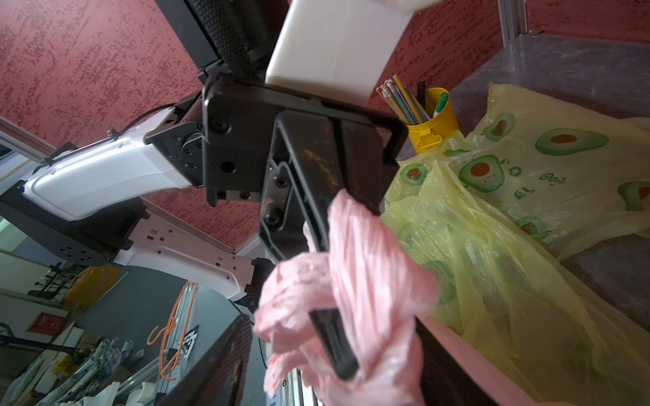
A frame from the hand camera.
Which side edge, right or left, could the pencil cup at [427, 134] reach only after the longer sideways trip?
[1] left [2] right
1
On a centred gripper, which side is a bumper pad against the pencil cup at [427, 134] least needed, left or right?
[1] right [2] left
2
